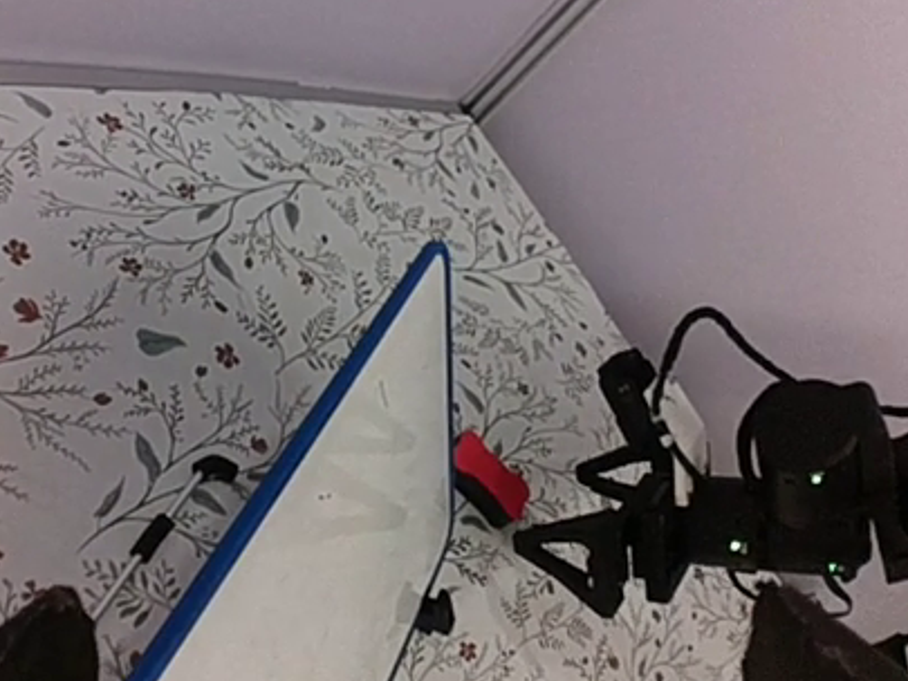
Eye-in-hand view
(1) Along the gripper's pointing direction, how far is the fingertip plane from the thin black-tipped prop located at <169, 518>? A rough figure will do. Spell it out.
Solution: Twenty centimetres.
(2) Along the gripper's pointing direction, how far is the fingertip plane from the eraser located at <492, 476>? A rough figure will do. Spell it out.
Solution: Thirty-three centimetres.
(3) Which way is the eraser located at <492, 476> from the fingertips, left or right, and how far? A rough figure will do. Spell it out.
Solution: Five centimetres right.
(4) Figure out whether the thin black-tipped prop located at <169, 518> lies left or right of the hand.
Solution: Left.
